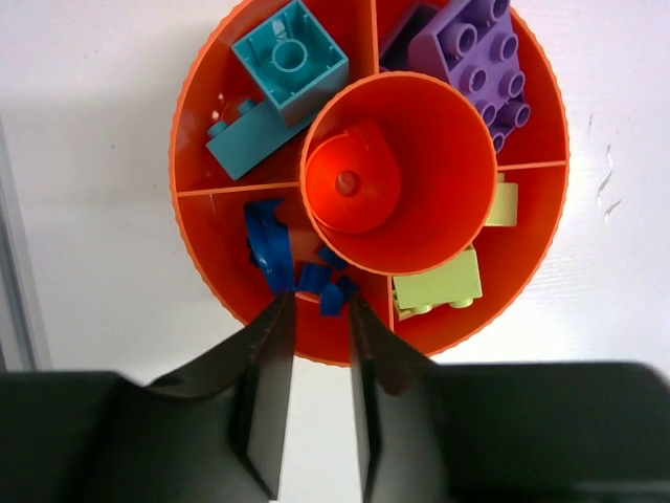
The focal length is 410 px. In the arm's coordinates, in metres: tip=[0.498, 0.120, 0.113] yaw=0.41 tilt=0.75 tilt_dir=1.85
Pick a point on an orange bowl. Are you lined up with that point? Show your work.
Orange bowl: pixel (529, 239)
Spot straight below the gripper: (310, 272)
Gap right in the image ≈ 0.089 m
Gap up in the image ≈ 0.020 m
Image right, in the arm's axes = (cos(yaw), sin(yaw)) = (cos(0.41), sin(0.41)) = (0.917, 0.399)
Image up, in the arm's axes = (-sin(yaw), cos(yaw)) = (-0.399, 0.917)
Move = gap right × image right + gap up × image up = 0.089 × (0.917, 0.399) + 0.020 × (-0.399, 0.917) = (0.074, 0.054) m
Target = tip + move = (0.498, 0.120) + (0.074, 0.054) = (0.572, 0.174) m
Length of the move = √(0.074² + 0.054²) = 0.092 m
Lined up (within 0.02 m)? 0.092 ≥ 0.02, so no
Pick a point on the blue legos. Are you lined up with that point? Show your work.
Blue legos: pixel (274, 246)
Spot straight below the gripper: (310, 272)
Gap right in the image ≈ -0.018 m
Gap up in the image ≈ 0.017 m
Image right, in the arm's axes = (cos(yaw), sin(yaw)) = (cos(0.41), sin(0.41)) = (0.917, 0.399)
Image up, in the arm's axes = (-sin(yaw), cos(yaw)) = (-0.399, 0.917)
Move = gap right × image right + gap up × image up = -0.018 × (0.917, 0.399) + 0.017 × (-0.399, 0.917) = (-0.023, 0.008) m
Target = tip + move = (0.498, 0.120) + (-0.023, 0.008) = (0.475, 0.128) m
Length of the move = √((-0.023)² + 0.008²) = 0.024 m
Lined up (within 0.02 m)? 0.024 ≥ 0.02, so no
